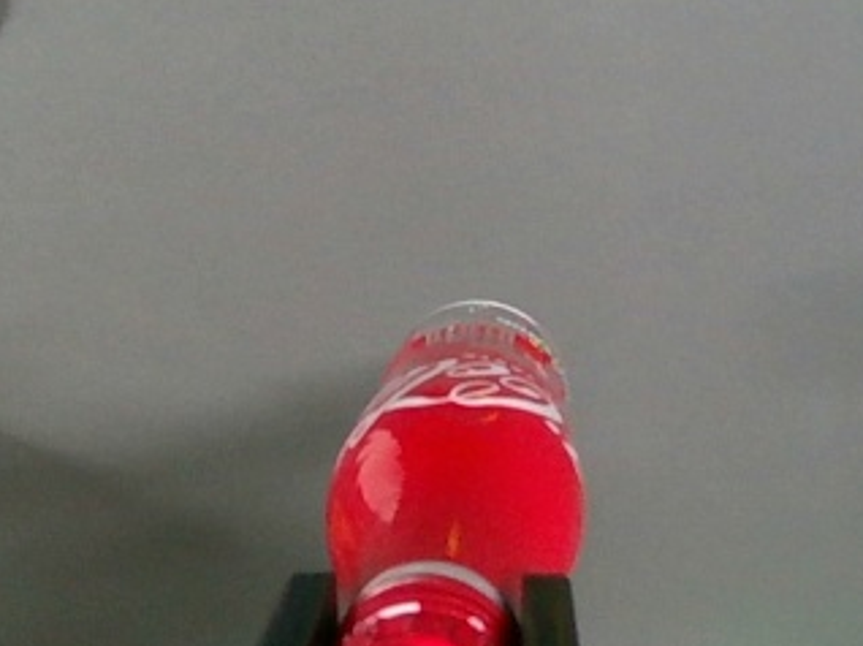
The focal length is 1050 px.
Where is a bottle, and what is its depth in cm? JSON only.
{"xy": [457, 476], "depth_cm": 18.3}
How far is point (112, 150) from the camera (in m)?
0.514
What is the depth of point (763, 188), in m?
0.519
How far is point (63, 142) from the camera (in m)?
0.513
